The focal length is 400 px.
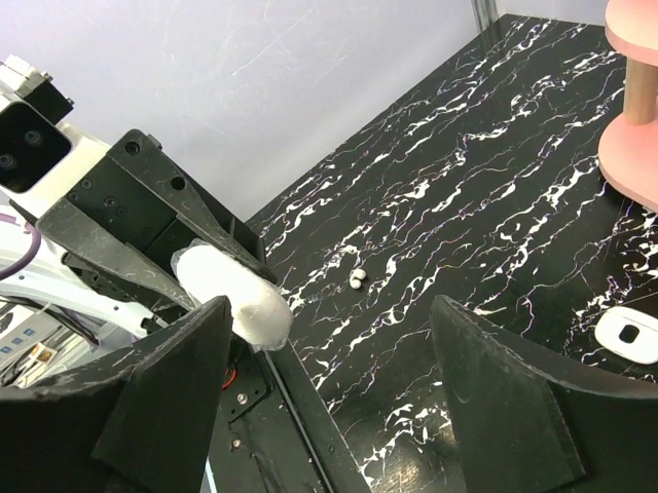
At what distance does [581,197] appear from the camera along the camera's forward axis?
487 millimetres

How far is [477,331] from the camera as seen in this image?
102 mm

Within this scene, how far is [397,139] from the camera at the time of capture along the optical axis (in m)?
0.722

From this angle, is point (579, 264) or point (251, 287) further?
point (579, 264)

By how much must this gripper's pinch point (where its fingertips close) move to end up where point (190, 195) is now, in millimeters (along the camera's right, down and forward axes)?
(-75, -49, 67)

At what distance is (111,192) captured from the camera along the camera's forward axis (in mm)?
227

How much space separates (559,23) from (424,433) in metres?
0.729

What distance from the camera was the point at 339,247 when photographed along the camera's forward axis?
628 mm

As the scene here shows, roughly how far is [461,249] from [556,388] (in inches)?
18.80

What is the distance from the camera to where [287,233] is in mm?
706

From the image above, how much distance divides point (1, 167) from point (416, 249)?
0.455m

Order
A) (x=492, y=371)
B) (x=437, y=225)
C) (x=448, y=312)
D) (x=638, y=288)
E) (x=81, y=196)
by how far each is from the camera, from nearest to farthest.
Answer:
(x=492, y=371)
(x=448, y=312)
(x=81, y=196)
(x=638, y=288)
(x=437, y=225)

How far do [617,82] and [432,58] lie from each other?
35.2 cm

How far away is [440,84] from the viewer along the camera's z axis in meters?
0.759

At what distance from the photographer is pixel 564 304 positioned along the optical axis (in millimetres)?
423

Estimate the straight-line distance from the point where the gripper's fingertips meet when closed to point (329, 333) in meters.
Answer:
0.402

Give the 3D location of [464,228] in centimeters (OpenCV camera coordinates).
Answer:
(17.6, -3.0, 54.0)

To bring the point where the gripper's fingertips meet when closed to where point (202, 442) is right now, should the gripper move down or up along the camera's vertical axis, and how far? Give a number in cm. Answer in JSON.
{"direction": "down", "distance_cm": 3.6}

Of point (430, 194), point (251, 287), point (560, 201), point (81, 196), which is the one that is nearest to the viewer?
point (251, 287)

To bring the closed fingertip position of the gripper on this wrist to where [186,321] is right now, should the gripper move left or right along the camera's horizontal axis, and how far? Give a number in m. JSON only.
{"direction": "left", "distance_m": 0.040}

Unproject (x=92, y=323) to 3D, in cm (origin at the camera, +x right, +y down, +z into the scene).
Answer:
(-47.4, 14.2, 78.5)

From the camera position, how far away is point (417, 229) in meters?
0.576

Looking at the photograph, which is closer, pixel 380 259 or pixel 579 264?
pixel 579 264

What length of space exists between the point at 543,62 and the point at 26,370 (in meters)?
1.152

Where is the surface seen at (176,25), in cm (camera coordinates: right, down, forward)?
(-23.9, -34.4, 60.7)

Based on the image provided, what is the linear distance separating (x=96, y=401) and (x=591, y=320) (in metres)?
0.453

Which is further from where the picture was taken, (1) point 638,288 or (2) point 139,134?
(1) point 638,288
